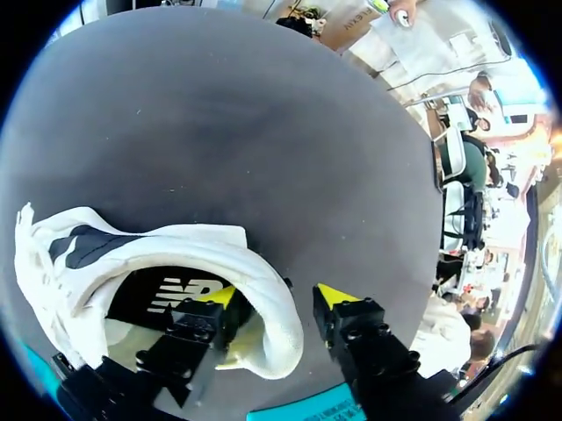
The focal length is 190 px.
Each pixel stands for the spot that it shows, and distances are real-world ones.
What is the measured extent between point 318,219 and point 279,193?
5.6 centimetres

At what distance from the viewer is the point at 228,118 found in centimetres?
16.3

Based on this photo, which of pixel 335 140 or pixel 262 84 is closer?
pixel 262 84

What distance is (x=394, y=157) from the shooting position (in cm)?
28.6

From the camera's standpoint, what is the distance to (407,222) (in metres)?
0.306

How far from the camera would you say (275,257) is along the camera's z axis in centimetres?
18.7

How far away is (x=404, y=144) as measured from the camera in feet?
1.015

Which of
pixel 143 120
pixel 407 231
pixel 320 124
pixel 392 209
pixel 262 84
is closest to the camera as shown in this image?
pixel 143 120

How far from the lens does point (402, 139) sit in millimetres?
307

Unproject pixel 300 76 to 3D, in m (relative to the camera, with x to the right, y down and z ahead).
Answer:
(0.029, -0.187, 0.199)

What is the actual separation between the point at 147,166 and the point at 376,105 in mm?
368

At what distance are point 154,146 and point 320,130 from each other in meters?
0.186

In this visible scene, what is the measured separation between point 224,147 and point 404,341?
0.654 meters

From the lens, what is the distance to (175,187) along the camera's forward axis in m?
0.145

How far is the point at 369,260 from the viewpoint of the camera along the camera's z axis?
251 millimetres

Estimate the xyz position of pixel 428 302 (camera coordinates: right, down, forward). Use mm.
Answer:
(498, 292, 420)

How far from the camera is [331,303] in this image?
88 millimetres

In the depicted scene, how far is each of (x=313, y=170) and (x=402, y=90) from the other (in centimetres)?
74.2

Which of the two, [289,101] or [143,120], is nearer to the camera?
[143,120]

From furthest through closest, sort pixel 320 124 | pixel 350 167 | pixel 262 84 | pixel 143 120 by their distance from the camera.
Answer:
1. pixel 350 167
2. pixel 320 124
3. pixel 262 84
4. pixel 143 120

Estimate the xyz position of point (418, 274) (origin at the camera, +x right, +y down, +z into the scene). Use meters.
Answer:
(0.344, 0.147, 0.348)

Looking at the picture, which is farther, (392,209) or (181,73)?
(392,209)

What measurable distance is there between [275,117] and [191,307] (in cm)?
19.2
